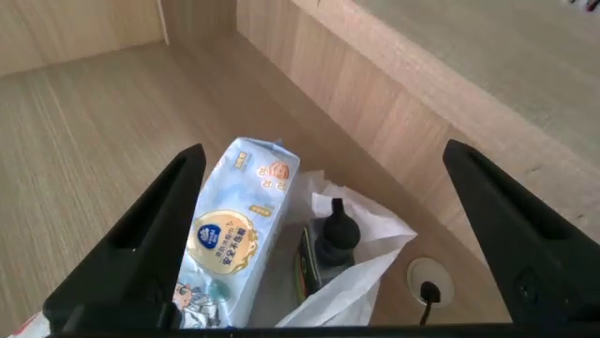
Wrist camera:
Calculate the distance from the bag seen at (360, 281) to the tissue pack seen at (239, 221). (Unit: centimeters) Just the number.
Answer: 11.1
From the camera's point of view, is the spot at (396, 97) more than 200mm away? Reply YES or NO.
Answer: YES
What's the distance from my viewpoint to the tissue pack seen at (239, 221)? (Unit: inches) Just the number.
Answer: 10.4
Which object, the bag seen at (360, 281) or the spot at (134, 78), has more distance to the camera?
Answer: spot at (134, 78)
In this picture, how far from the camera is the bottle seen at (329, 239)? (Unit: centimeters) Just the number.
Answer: 23.6
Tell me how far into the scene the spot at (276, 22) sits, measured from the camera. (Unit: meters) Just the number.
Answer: 0.494
